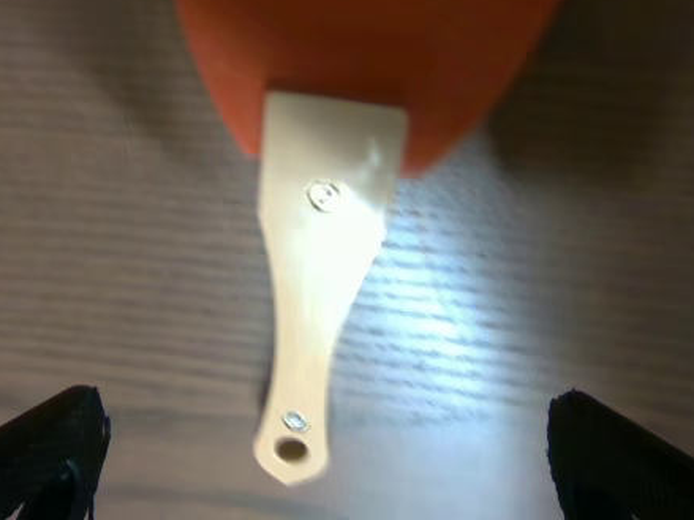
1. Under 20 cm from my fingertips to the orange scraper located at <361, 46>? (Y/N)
Y
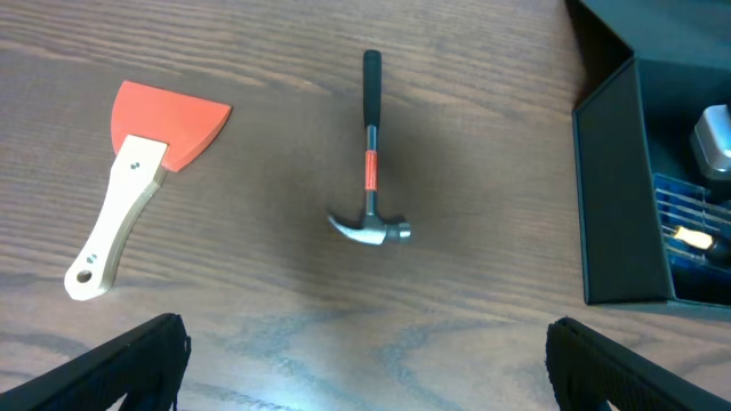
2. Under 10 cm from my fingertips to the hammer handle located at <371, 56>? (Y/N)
N
